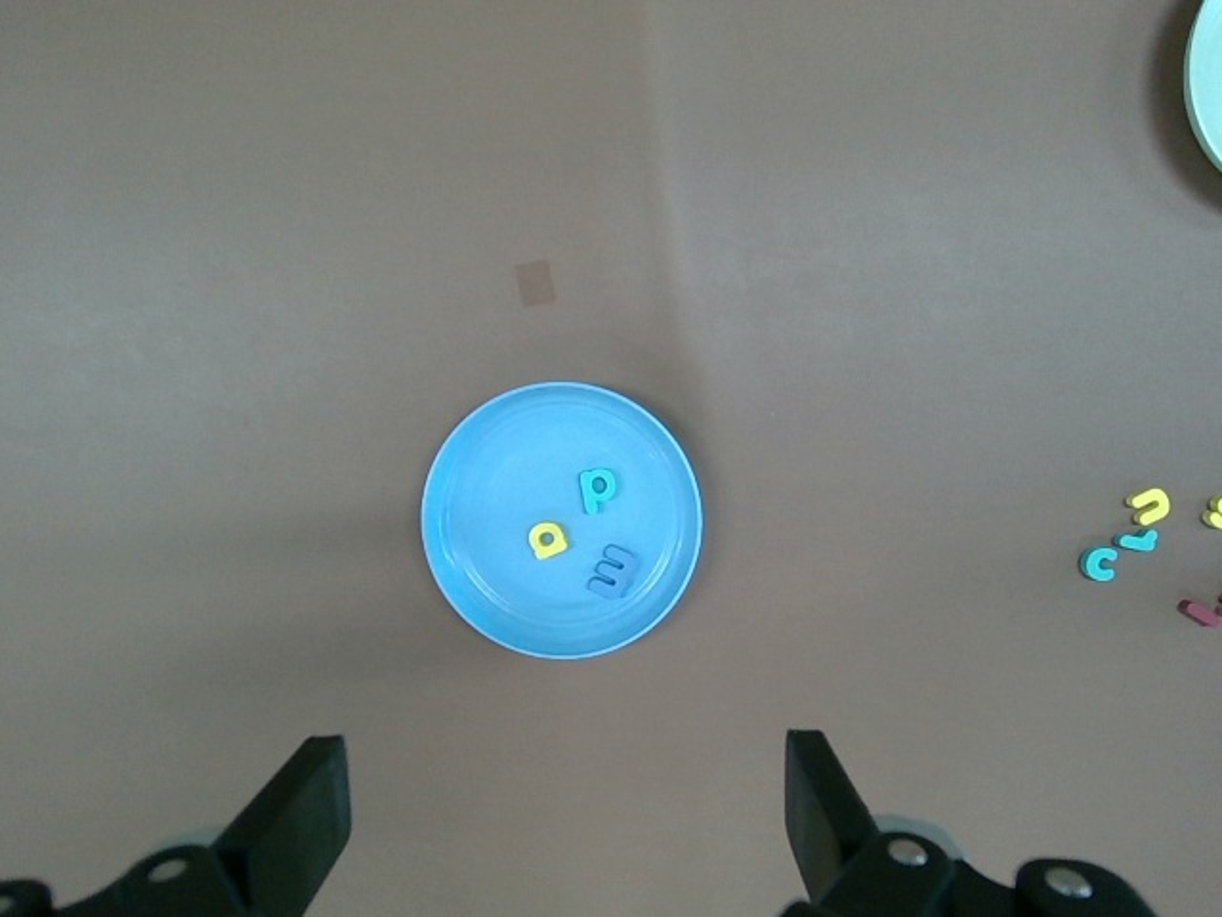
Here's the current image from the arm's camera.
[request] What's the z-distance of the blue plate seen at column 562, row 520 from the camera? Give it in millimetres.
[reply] Approximately 540 mm.
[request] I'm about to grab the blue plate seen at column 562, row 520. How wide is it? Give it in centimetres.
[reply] Approximately 19.8 cm.
